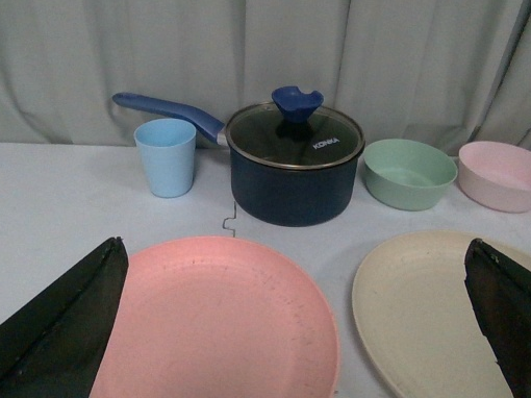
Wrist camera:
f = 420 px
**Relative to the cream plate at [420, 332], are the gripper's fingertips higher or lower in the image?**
Higher

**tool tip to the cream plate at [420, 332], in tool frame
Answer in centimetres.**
Right by 14.6 centimeters / down by 25.7 centimeters / forward by 16.5 centimeters

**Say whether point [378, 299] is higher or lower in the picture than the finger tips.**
Lower

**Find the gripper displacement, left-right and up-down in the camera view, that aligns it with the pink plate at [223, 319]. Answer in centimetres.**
Left by 3.3 centimeters / down by 25.7 centimeters

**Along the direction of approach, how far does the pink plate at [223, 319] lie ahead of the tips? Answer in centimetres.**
18.0 centimeters

